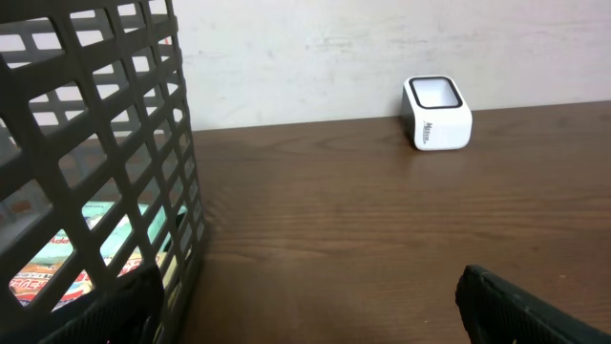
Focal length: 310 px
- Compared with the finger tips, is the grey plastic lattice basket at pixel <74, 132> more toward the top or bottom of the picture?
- top
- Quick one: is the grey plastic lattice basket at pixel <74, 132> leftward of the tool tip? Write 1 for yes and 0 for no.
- 1
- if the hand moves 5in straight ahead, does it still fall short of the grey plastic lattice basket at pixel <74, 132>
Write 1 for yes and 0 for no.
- 0
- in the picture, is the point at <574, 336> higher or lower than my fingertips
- lower
